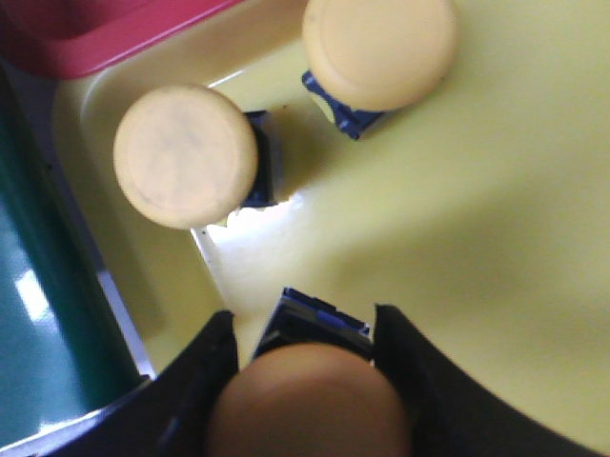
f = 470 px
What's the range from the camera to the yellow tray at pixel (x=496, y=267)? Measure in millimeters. 194
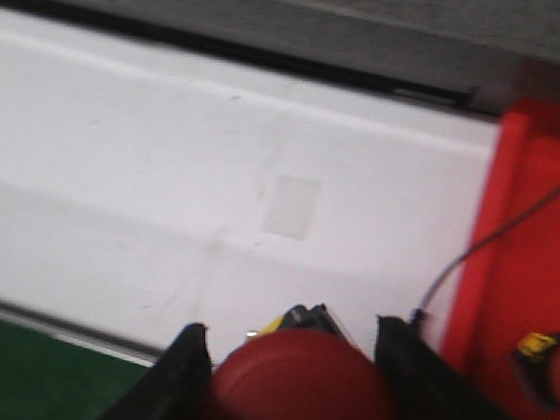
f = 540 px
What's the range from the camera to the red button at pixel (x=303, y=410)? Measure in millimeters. 87
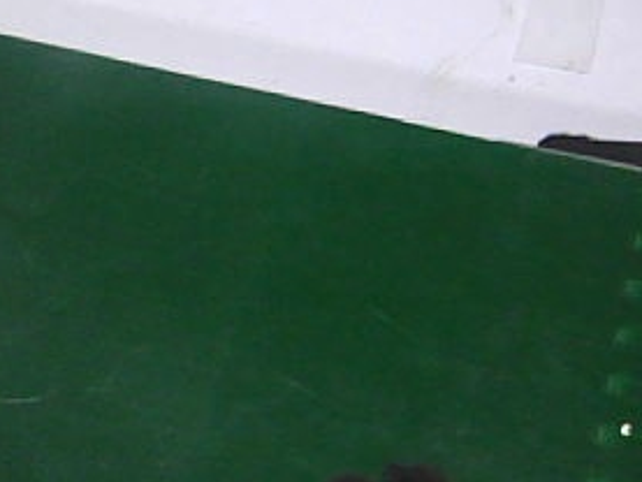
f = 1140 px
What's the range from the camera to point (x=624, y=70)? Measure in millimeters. 433
